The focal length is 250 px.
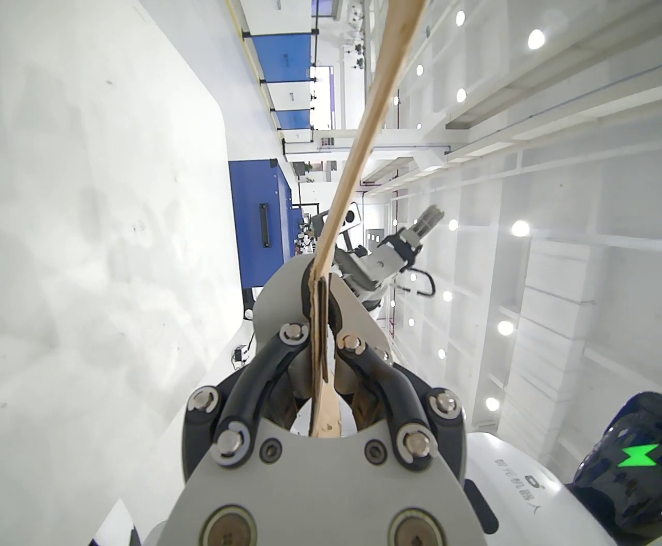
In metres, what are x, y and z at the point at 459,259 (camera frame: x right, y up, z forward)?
(2.621, 0.386, 4.675)

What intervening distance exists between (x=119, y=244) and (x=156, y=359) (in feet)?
0.53

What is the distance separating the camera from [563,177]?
2.74 metres

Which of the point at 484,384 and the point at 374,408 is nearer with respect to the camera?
the point at 374,408

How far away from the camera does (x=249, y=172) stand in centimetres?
75.0

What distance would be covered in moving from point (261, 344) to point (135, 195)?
329mm

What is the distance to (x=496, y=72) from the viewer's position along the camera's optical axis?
322.4 centimetres

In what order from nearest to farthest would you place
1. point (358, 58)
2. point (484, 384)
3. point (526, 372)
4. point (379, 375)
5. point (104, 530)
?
point (379, 375) → point (104, 530) → point (526, 372) → point (484, 384) → point (358, 58)

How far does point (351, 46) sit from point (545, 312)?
20.741ft

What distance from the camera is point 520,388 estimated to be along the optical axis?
3484mm

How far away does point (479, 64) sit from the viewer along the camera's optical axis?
353.1cm

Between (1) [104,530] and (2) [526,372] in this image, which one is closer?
(1) [104,530]

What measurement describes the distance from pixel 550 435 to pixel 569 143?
371.8 centimetres

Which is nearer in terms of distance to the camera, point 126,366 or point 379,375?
point 379,375

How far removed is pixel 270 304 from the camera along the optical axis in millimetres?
109

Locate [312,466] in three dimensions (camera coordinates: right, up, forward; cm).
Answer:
(-0.2, -4.4, 5.7)

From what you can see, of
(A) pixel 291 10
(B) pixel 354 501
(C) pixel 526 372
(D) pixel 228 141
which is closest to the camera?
(B) pixel 354 501

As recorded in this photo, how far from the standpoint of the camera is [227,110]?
269.8 cm

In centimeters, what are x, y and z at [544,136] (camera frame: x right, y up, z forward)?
(273.1, 175.4, 282.5)

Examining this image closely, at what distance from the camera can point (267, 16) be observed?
9.996 ft

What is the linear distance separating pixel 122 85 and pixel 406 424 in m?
0.44

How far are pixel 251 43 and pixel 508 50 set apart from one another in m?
3.66

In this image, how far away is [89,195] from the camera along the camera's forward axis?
236 mm
